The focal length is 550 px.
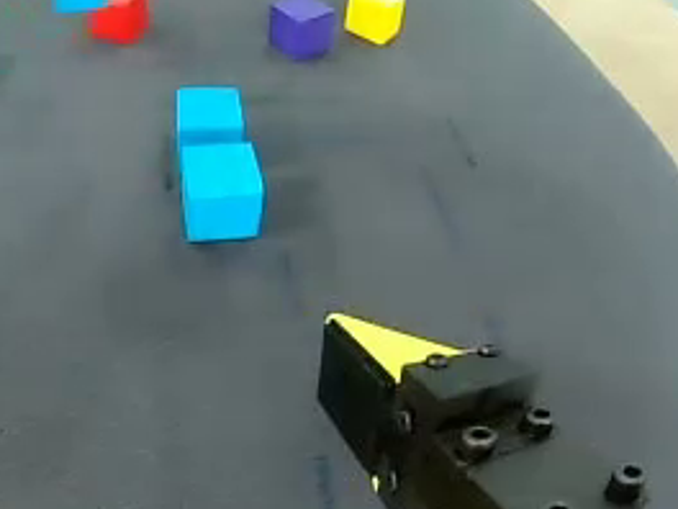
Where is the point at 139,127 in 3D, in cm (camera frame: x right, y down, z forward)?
(-10.3, -6.6, 26.4)

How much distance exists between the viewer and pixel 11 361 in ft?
0.56

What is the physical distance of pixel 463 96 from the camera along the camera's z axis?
0.34m

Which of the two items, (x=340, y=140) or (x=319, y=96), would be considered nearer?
(x=340, y=140)

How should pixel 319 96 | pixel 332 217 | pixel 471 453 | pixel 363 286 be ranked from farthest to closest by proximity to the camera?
pixel 319 96
pixel 332 217
pixel 363 286
pixel 471 453

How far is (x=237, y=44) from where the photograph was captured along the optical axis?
33.0 cm

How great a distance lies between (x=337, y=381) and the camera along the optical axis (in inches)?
4.25

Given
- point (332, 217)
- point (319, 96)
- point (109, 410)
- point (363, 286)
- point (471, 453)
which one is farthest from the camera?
point (319, 96)

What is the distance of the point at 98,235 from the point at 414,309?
5.42 inches

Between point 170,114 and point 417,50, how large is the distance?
0.19 metres

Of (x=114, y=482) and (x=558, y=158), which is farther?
(x=558, y=158)

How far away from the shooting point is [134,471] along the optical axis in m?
0.16

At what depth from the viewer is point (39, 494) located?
0.15 m

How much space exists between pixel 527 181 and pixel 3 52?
1.101 feet

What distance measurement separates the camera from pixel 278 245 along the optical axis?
0.768 feet

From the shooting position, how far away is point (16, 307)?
18.4 cm

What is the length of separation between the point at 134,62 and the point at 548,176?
260 millimetres

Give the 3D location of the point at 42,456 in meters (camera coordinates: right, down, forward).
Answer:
(-0.091, 0.073, 0.154)

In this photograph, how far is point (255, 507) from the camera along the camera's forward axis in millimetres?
164

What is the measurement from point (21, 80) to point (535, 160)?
12.29 inches

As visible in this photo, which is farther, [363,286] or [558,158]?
[558,158]

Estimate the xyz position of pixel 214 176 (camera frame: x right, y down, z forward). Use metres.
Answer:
(-0.050, -0.031, 0.211)

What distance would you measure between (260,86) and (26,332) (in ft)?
0.64
